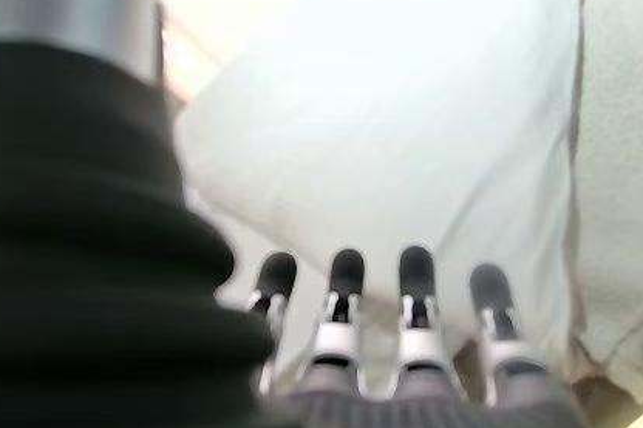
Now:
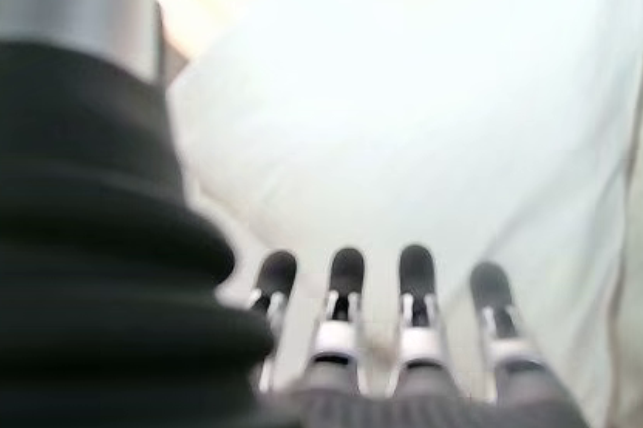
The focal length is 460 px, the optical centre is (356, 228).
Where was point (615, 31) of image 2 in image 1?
[554, 33]
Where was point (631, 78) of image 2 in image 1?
[569, 68]
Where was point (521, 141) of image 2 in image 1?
[486, 124]
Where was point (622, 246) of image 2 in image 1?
[573, 200]
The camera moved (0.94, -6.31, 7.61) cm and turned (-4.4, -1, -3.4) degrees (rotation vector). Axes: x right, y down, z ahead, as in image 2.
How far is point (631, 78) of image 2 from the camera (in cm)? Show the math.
Same point in image 1: (569, 68)
Lens distortion: small
With the camera's turn undone = (569, 68) rotated by (4.4, 1, 3.4) degrees = (596, 40)
Parallax in y = 40 - 78 = -38 px
Pixels from centre = 40 - 228 = -188 px
Depth = (focal length · move down - pixels from centre · move ahead) / parallax = (460 · (-6.31) - (-188) · 7.61) / (-38) = (-2902.6 - (-1430.68)) / (-38) = -1471.92 / (-38) = 38.7 cm
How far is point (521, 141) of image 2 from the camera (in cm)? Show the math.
Same point in image 1: (486, 124)
Lens distortion: small
With the camera's turn undone = (486, 124) rotated by (4.4, 1, 3.4) degrees = (505, 94)
Parallax in y = 94 - 141 = -47 px
Pixels from centre = 94 - 228 = -134 px
Depth = (focal length · move down - pixels from centre · move ahead) / parallax = (460 · (-6.31) - (-134) · 7.61) / (-47) = (-2902.6 - (-1019.74)) / (-47) = -1882.86 / (-47) = 40.1 cm
